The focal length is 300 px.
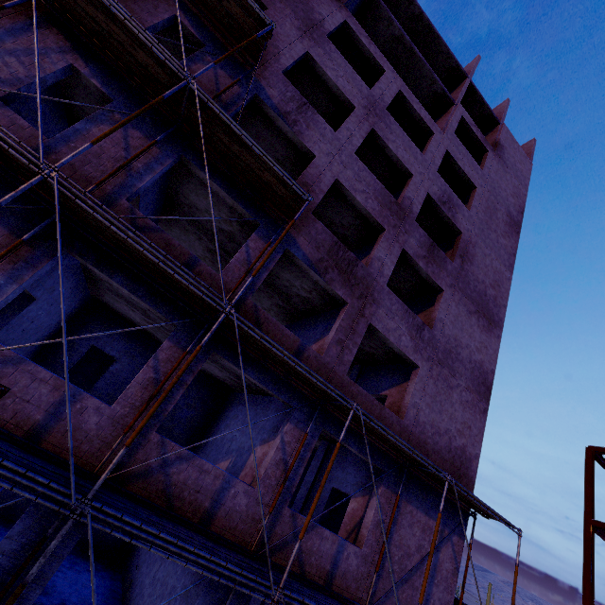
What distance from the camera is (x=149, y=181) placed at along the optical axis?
805 cm

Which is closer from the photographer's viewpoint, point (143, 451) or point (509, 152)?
point (143, 451)

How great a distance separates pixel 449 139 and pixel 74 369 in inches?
938

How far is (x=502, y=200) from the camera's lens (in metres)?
18.7

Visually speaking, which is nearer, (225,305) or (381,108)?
(225,305)

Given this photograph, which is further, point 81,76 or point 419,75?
point 419,75

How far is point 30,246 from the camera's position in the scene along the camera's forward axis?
6.43 metres

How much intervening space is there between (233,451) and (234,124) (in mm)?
10498

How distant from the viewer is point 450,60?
2016cm

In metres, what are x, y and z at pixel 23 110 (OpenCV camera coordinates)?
(-8.34, -5.74, 9.03)

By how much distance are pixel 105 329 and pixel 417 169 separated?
53.5 ft

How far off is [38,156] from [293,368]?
666 centimetres

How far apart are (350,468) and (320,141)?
1265 centimetres

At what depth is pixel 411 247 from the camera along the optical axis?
1309 cm

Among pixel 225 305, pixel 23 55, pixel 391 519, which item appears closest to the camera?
pixel 225 305

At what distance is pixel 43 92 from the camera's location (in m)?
9.16

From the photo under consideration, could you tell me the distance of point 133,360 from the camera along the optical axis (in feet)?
45.4

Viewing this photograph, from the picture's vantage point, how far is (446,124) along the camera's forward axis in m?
17.5

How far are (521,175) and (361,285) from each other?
18.5m

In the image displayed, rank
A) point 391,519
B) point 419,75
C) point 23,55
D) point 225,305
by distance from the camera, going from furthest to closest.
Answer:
point 419,75 > point 391,519 > point 23,55 > point 225,305

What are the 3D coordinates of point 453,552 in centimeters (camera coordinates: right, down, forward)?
(527, 874, 1058)

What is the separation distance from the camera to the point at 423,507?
10328mm

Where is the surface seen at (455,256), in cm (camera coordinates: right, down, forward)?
(740, -222, 1467)
